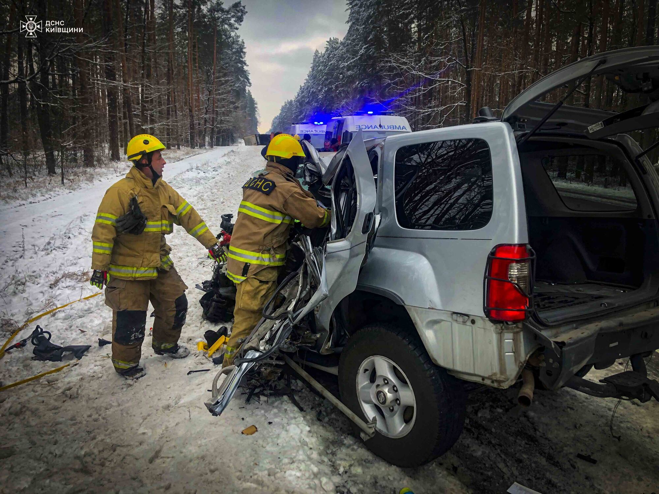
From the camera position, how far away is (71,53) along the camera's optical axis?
31.7 feet

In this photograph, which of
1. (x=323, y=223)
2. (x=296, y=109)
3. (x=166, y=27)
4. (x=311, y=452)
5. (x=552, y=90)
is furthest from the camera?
(x=296, y=109)

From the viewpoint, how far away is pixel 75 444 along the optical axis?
268cm

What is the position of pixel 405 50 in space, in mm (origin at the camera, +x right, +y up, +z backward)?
(4113, 10708, -20594)

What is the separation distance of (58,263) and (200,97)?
39.2 meters

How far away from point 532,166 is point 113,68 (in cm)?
1907

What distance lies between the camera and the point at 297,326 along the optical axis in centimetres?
305

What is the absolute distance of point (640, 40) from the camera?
12008 mm

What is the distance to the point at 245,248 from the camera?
325 centimetres

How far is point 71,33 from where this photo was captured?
11.6 m

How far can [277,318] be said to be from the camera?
3.08 metres

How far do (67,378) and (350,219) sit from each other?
307cm

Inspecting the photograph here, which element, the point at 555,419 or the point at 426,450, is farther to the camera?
the point at 555,419

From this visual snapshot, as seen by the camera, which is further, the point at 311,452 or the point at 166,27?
the point at 166,27

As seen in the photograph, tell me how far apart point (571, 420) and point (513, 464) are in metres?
0.82

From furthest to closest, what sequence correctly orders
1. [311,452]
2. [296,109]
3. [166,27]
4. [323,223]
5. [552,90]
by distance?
[296,109]
[166,27]
[323,223]
[311,452]
[552,90]

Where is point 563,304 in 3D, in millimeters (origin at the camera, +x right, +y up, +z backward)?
(1670, -408, -2705)

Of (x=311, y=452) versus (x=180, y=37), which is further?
(x=180, y=37)

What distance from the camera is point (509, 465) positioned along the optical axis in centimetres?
253

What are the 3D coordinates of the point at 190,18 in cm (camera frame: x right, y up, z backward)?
(-1158, 1908, -3166)

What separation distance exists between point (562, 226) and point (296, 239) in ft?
8.16

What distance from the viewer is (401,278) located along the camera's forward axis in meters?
2.43

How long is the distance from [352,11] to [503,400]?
37.9m
